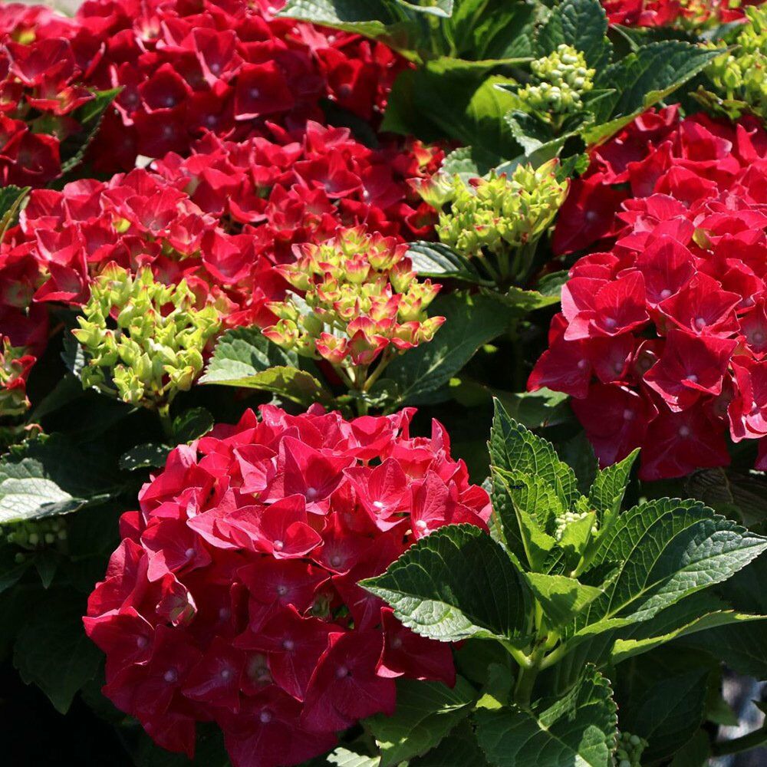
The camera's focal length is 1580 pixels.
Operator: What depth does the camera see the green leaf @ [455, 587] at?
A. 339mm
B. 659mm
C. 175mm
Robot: B.
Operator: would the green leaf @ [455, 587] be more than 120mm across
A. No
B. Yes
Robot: A.
